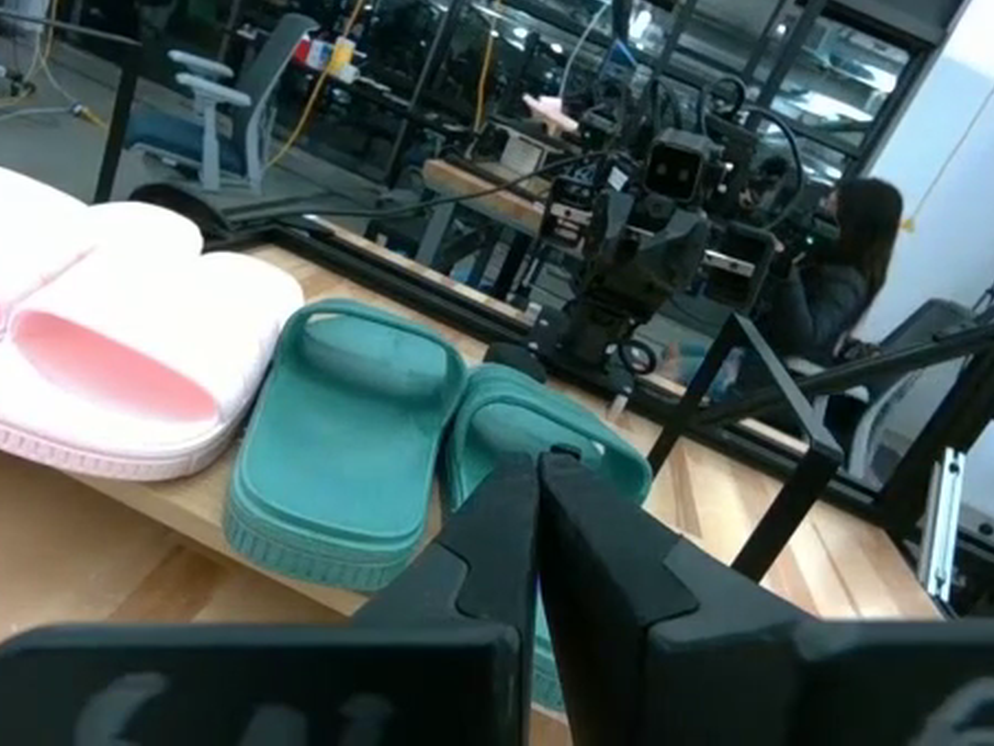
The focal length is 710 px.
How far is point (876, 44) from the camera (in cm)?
351.0
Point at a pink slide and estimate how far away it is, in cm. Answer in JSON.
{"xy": [110, 391], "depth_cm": 28.9}
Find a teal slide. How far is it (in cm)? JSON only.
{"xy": [363, 387], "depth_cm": 34.5}
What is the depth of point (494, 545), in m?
0.073
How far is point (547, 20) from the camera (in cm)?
317.0
